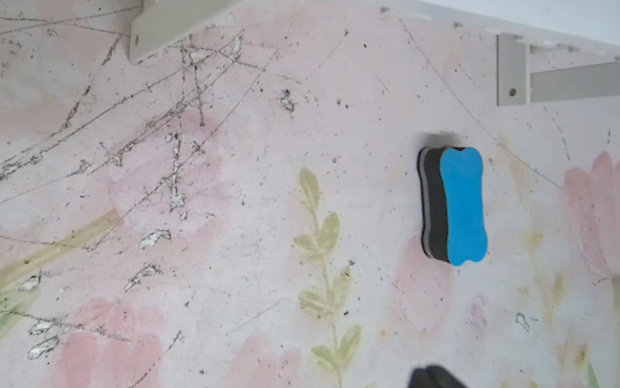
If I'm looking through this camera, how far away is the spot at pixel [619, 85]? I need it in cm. 35.1 cm
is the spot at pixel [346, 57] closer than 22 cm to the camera no
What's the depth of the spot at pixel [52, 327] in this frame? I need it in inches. 8.7 in
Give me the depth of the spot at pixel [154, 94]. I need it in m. 0.243 m
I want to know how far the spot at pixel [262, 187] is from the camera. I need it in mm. 287 mm
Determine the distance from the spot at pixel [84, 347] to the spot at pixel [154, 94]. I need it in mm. 126 mm
